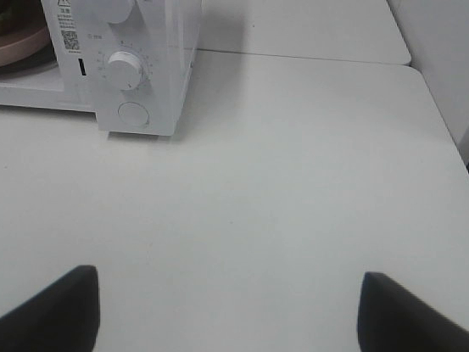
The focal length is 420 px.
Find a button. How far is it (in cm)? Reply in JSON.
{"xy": [133, 114], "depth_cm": 49.6}
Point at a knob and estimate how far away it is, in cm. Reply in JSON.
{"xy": [125, 72], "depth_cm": 44.1}
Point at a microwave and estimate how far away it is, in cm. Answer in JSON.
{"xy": [112, 58], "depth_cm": 43.6}
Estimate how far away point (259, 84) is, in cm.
62.8
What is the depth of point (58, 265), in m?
0.398
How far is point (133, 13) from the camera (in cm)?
41.1
